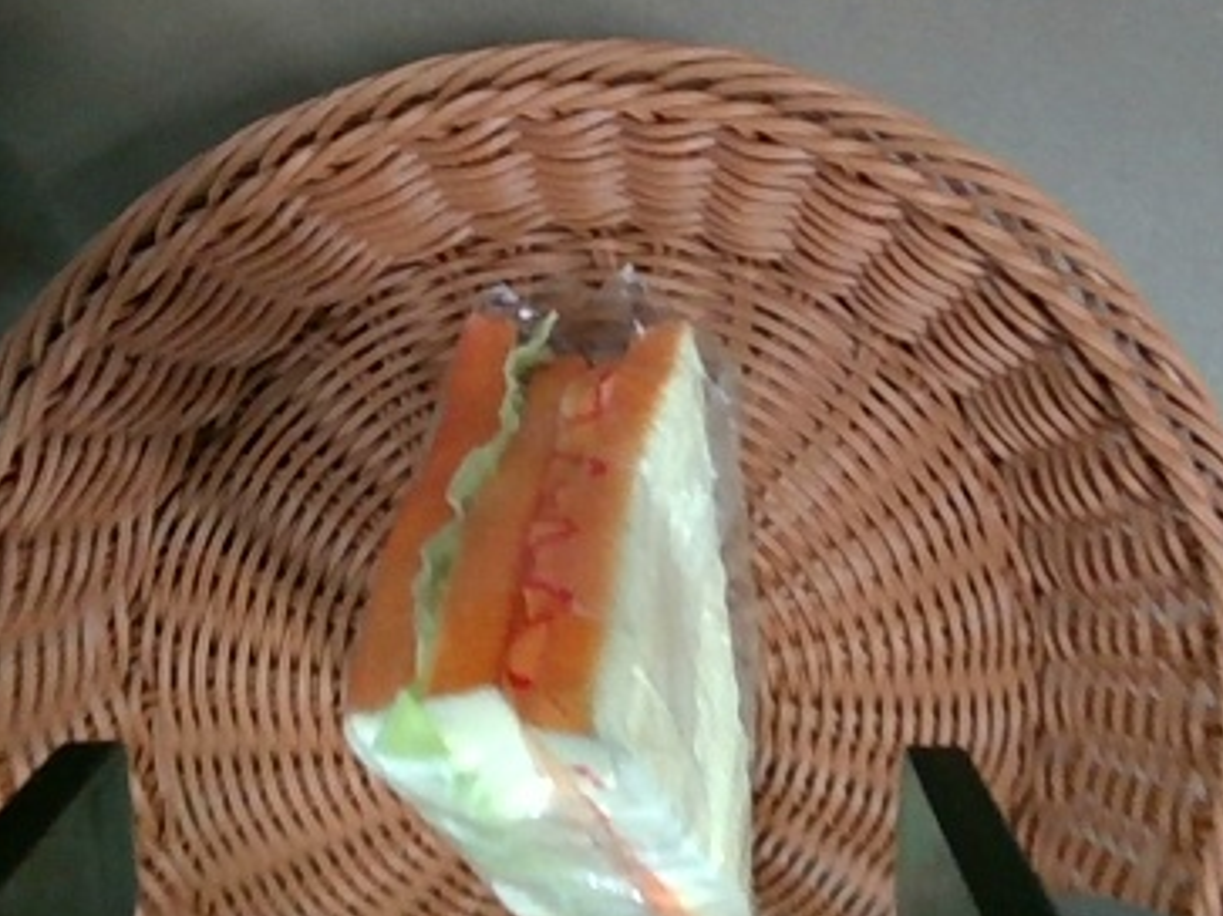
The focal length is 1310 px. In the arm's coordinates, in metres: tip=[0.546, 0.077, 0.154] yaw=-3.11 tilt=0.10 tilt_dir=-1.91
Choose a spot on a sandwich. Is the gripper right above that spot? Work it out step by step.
Sandwich: pixel (564, 604)
Spot straight below the gripper: (530, 703)
Gap right in the picture ≈ 0.004 m
Gap up in the picture ≈ 0.010 m
Picture right, in the arm's axes = (cos(yaw), sin(yaw)) = (cos(-3.11), sin(-3.11)) = (-1.000, -0.032)
Picture up, in the arm's axes = (-sin(yaw), cos(yaw)) = (0.032, -1.000)
Move = gap right × picture right + gap up × picture up = 0.004 × (-1.000, -0.032) + 0.010 × (0.032, -1.000) = (-0.004, -0.010) m
Goal = tip + move = (0.546, 0.077) + (-0.004, -0.010) = (0.542, 0.067) m
Distance to move = √((-0.004)² + (-0.010)²) = 0.011 m
Lined up (within 0.02 m)? 0.011 < 0.02, so yes
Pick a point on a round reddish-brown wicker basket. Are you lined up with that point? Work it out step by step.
Round reddish-brown wicker basket: pixel (1019, 439)
Spot straight below the gripper: (530, 703)
Gap right in the picture ≈ 0.109 m
Gap up in the picture ≈ 0.021 m
Picture right, in the arm's axes = (cos(yaw), sin(yaw)) = (cos(-3.11), sin(-3.11)) = (-1.000, -0.032)
Picture up, in the arm's axes = (-sin(yaw), cos(yaw)) = (0.032, -1.000)
Move = gap right × picture right + gap up × picture up = 0.109 × (-1.000, -0.032) + 0.021 × (0.032, -1.000) = (-0.108, -0.024) m
Goal = tip + move = (0.546, 0.077) + (-0.108, -0.024) = (0.438, 0.053) m
Distance to move = √((-0.108)² + (-0.024)²) = 0.111 m
Lined up (within 0.02 m)? 0.111 ≥ 0.02, so no
